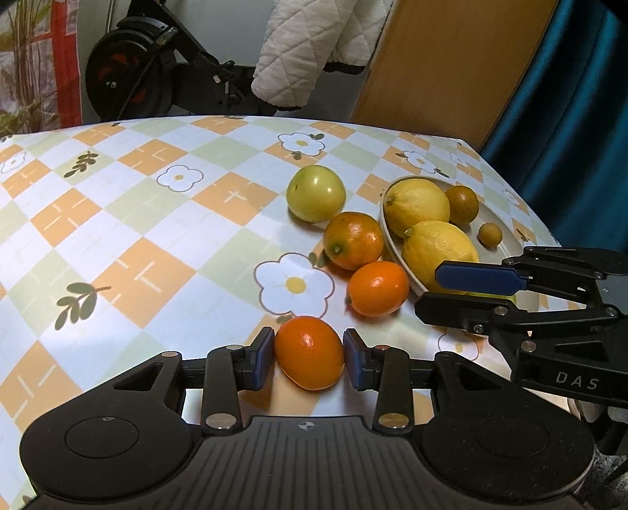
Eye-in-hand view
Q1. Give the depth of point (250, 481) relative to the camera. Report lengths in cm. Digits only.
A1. 4.0

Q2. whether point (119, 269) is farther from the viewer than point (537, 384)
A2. yes

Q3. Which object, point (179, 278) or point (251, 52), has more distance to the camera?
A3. point (251, 52)

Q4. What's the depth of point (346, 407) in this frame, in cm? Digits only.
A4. 15.6

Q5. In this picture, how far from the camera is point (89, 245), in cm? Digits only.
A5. 17.4

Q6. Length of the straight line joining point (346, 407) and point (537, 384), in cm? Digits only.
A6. 10.8

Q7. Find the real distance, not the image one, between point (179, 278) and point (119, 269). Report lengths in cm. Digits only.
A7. 4.6

